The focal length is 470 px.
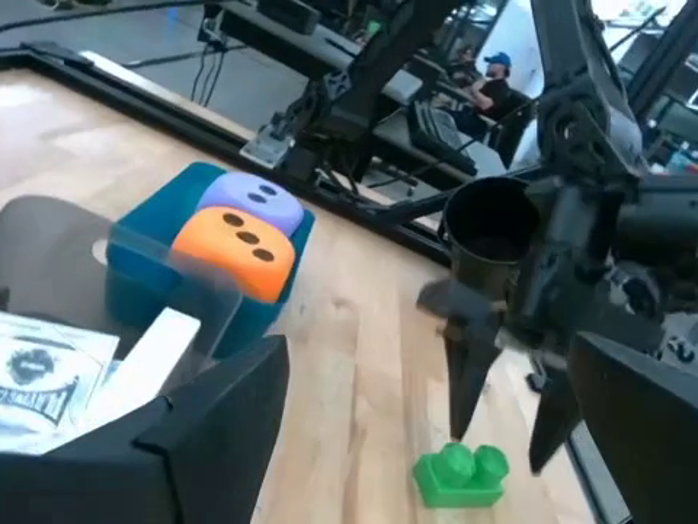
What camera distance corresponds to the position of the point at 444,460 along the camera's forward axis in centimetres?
32.8

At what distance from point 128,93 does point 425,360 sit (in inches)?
21.03

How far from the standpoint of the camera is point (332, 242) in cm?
60.0

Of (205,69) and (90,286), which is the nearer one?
(90,286)

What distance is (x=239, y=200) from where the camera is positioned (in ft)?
1.298

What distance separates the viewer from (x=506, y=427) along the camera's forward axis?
43.8 centimetres

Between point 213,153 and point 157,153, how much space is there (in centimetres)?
8.0

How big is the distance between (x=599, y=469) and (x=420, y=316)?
0.237 meters

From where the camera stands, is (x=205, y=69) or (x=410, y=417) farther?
(x=205, y=69)

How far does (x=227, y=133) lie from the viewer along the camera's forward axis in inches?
27.49

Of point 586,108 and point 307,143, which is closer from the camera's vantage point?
point 586,108

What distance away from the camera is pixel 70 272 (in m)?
0.308

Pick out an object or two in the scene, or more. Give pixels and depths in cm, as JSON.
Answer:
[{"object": "purple die", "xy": [259, 197], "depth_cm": 41.9}, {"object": "blue bin", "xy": [144, 255], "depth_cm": 30.1}, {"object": "orange die", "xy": [236, 249], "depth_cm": 33.2}, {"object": "brick", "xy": [461, 473], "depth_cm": 32.0}]

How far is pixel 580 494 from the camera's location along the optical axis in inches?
15.87

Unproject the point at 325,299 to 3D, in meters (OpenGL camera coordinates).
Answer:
(-0.024, -0.038, -0.485)

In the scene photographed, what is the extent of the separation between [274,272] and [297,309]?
0.123 meters

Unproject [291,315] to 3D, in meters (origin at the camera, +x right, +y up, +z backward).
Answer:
(-0.052, -0.049, -0.439)

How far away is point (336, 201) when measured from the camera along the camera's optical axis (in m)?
0.672
